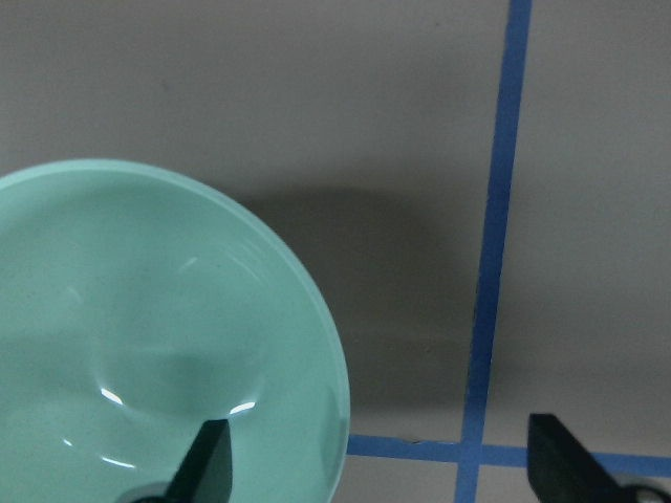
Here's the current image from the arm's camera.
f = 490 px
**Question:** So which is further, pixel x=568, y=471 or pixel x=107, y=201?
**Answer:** pixel x=107, y=201

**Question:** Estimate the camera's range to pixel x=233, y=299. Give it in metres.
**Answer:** around 0.200 m

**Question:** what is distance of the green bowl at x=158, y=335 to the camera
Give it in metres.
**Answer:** around 0.203 m

